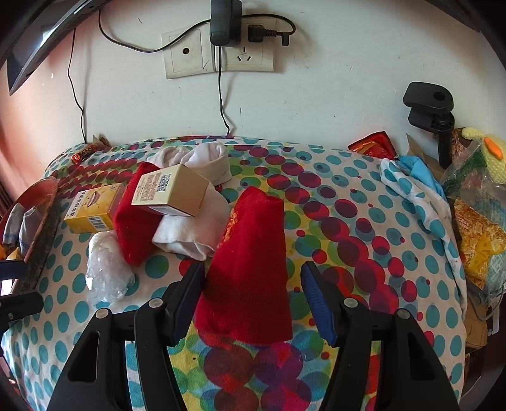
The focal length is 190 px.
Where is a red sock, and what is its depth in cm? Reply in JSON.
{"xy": [253, 262], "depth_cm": 10.5}
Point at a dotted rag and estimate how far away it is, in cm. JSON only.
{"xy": [417, 196], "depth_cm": 17.6}
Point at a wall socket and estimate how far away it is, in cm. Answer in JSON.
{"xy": [218, 53], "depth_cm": 19.9}
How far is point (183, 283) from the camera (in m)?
0.089
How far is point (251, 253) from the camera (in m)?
0.106
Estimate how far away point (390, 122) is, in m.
0.235
